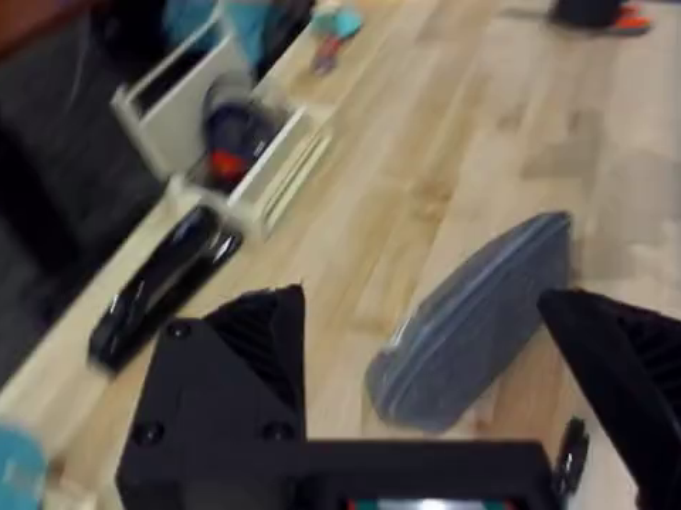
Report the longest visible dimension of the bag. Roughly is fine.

Roughly 226 mm

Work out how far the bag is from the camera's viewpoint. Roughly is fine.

Roughly 370 mm

